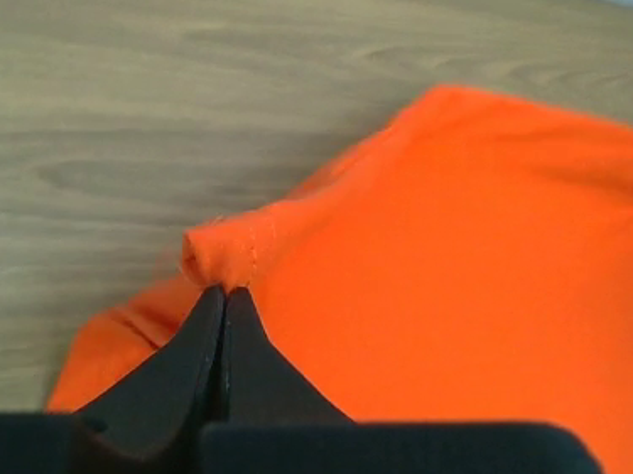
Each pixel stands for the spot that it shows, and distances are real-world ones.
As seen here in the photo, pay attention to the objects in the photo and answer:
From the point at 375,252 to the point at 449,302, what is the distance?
0.042 metres

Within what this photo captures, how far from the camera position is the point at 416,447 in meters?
0.034

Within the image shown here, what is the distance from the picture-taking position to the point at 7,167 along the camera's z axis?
0.247 meters

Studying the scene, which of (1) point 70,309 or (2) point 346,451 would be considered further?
(1) point 70,309

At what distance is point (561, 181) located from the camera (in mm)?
357

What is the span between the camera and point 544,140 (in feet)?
1.133

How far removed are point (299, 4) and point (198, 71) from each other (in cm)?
6.9

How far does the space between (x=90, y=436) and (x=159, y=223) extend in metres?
0.240

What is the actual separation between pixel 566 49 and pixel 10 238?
0.338 metres

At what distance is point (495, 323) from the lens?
316 millimetres

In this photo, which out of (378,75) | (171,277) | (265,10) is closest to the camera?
(171,277)

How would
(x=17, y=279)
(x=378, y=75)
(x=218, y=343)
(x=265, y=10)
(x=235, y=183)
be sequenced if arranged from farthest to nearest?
(x=378, y=75)
(x=265, y=10)
(x=235, y=183)
(x=17, y=279)
(x=218, y=343)

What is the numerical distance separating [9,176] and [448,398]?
204 mm

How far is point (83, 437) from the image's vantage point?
0.120ft

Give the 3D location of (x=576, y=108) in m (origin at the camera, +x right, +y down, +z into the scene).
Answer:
(0.154, -0.077, 0.406)

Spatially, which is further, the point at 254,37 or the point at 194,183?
the point at 254,37

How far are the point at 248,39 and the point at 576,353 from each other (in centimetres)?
21.6

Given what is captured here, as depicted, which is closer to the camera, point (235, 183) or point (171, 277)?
point (171, 277)

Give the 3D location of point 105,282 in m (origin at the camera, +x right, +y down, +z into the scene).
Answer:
(-0.084, 0.018, 0.256)

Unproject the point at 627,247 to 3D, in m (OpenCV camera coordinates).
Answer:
(0.163, 0.005, 0.364)

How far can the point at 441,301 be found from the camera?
1.007 feet

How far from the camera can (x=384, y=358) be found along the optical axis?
0.933 ft

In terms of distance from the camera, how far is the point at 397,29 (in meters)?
0.354
